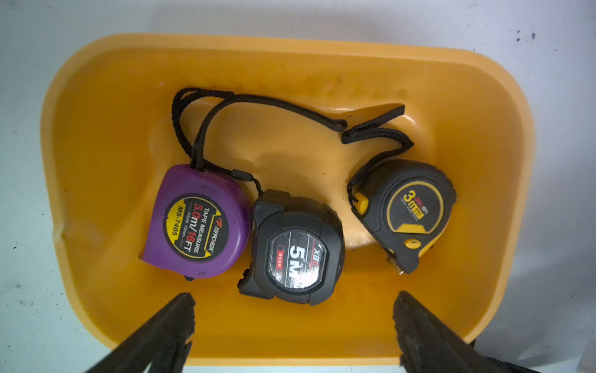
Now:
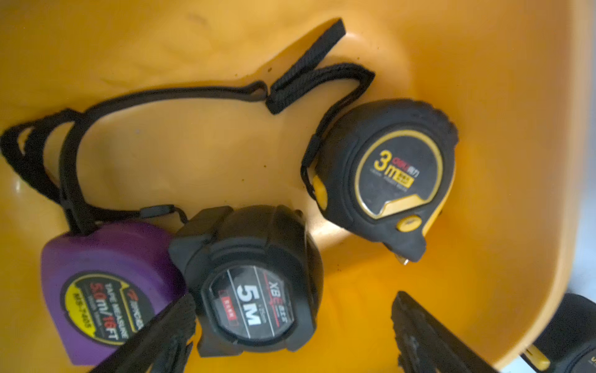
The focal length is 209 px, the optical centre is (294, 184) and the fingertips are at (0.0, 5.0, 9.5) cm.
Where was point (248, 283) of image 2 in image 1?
[300, 245]
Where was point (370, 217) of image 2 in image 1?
[391, 229]
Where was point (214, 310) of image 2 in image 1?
[268, 259]
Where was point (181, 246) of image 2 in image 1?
[263, 206]
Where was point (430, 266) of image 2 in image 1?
[415, 284]
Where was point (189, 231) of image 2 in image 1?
[270, 197]
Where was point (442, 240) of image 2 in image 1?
[428, 267]
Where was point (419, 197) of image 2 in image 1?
[424, 228]
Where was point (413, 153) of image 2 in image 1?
[428, 198]
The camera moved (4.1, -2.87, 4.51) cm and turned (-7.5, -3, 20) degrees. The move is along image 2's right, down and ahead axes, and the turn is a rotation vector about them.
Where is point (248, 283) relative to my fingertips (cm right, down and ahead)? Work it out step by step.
Same point in image 1: (300, 245)
Lens distortion: small
Corrected for the turn = (300, 245) rotated by (7.5, 3, -20) degrees = (326, 210)
Disparity in x = 326 − 248 = 78 px
Pixels from centre = 326 − 294 = 32 px
Depth = (focal length × move right − pixels from centre × move ahead) / disparity = (209 × 4.1 − 32 × 4.51) / 78 = (856.9 − 144.32) / 78 = 712.58 / 78 = 9.1 cm
Right of the camera ≈ -2.0 cm
Down from the camera ≈ 4.1 cm
From the fingertips = (right, down, depth) − fingertips = (-2.0, 4.1, 9.1) − (0.0, 5.0, 9.5) = (-2.0, -0.9, -0.4) cm
Between the fingers? maybe
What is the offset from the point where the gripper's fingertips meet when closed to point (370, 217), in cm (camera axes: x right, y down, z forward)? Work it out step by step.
Same point in image 1: (391, 229)
Lens distortion: small
Corrected for the turn = (391, 229) rotated by (7.5, 3, -20) degrees = (409, 164)
Disparity in y = 164 − 217 = -53 px
Pixels from centre = 164 − 184 = -20 px
Depth = (focal length × move down − pixels from centre × move ahead) / disparity = (209 × (-2.87) − (-20) × 4.51) / (-53) = (-599.83 − (-90.2)) / (-53) = -509.63 / (-53) = 9.6 cm
Right of the camera = (x − centre x) × depth / focal length = (370 − 294) × 9.6 / 209 = 3.5 cm
Down from the camera = (y − centre y) × depth / focal length = (217 − 184) × 9.6 / 209 = 1.5 cm
From the fingertips = (right, down, depth) − fingertips = (3.5, 1.5, 9.6) − (0.0, 5.0, 9.5) = (3.5, -3.5, 0.1) cm
Between the fingers? no
